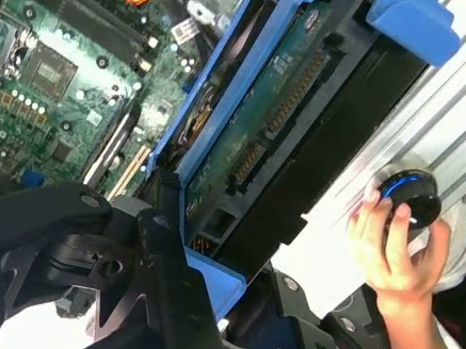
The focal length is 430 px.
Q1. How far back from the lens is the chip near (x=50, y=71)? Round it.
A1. 16 inches

